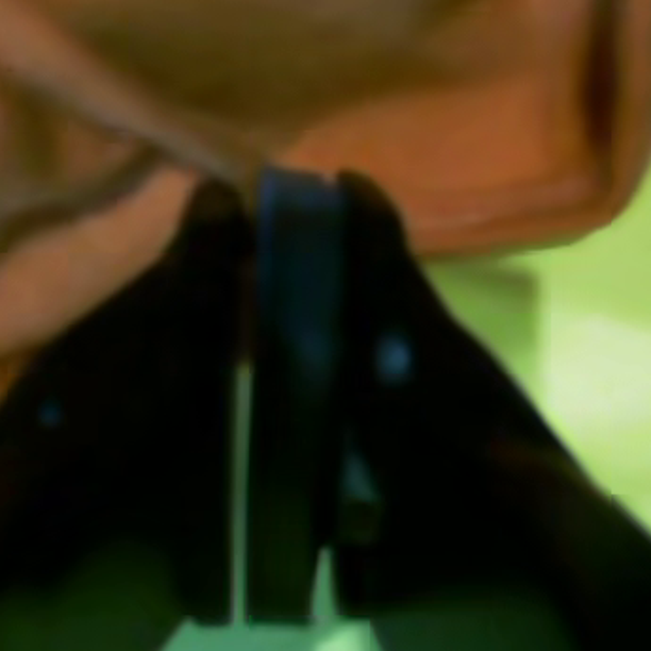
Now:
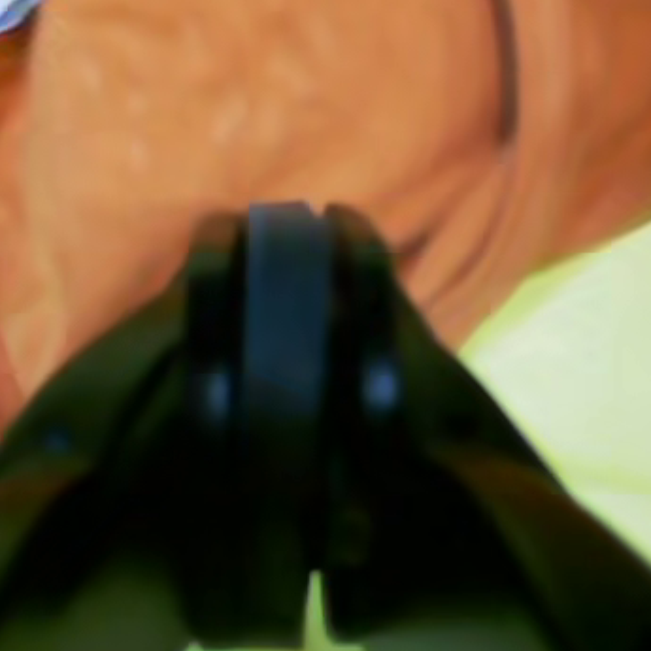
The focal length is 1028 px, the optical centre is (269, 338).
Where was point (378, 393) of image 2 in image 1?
on the gripper
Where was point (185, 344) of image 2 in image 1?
on the gripper
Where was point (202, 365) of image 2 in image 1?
on the gripper
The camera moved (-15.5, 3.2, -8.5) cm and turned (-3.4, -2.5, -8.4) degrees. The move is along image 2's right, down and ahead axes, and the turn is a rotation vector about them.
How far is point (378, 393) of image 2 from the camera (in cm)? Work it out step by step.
Match in image 1: it moves with the camera, so can't triangulate
Depth ≈ 9.5 cm
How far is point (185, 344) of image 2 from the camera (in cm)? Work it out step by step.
Match in image 1: it moves with the camera, so can't triangulate
Depth ≈ 9.9 cm
